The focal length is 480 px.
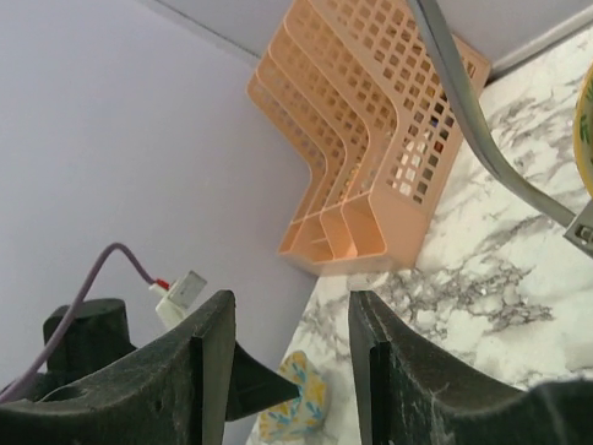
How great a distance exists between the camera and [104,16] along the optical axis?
86.0cm

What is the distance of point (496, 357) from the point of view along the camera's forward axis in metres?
0.38

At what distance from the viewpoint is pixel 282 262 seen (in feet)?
2.93

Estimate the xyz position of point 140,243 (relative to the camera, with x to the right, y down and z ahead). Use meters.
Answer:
(-0.263, 0.036, 0.824)

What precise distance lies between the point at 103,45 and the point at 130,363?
2.899 ft

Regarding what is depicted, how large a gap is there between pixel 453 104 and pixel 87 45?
770 mm

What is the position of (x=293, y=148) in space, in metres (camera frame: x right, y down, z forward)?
(-0.005, -0.140, 0.931)

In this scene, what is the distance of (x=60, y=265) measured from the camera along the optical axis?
78.2cm

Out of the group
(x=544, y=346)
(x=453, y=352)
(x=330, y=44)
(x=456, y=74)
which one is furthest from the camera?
(x=330, y=44)

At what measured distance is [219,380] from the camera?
11.6cm

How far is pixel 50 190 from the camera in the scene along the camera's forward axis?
31.22 inches

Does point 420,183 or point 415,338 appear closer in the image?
point 415,338

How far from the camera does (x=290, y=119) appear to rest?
2.857 ft

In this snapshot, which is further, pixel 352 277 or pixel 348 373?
pixel 352 277

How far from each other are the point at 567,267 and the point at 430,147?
0.944 feet

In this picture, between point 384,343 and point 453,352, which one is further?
point 453,352

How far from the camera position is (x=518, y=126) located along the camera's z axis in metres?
0.53

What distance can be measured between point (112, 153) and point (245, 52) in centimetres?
30.8

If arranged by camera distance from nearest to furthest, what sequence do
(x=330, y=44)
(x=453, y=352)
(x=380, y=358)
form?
(x=380, y=358) < (x=453, y=352) < (x=330, y=44)

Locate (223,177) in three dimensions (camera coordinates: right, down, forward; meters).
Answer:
(-0.131, -0.082, 0.883)

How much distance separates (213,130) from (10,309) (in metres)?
0.44

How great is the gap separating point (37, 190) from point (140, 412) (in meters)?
0.83

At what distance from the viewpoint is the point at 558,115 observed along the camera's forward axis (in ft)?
1.54
